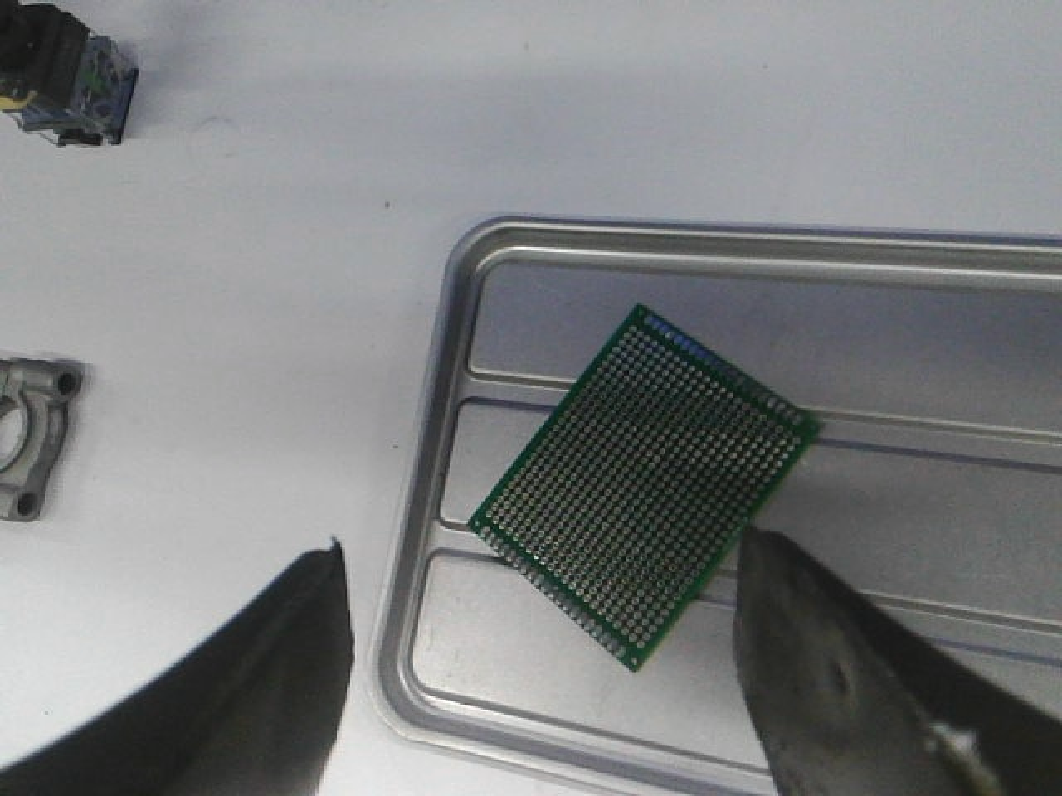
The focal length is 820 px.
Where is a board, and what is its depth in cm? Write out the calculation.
Position in the image: (646, 483)
Edge pixels: (551, 598), (732, 365)
Size in the image = √((732 − 551)² + (598 − 365)²) = 295 px
True size ≈ 8.1 cm
Distance from the camera = focal length × true size ÷ size in the image = 820 × 8.1 ÷ 295 = 22.5 cm
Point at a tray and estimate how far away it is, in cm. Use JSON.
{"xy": [496, 264], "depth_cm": 25.1}
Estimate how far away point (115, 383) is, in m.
0.279
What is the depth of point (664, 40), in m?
0.258
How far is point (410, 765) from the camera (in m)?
0.222
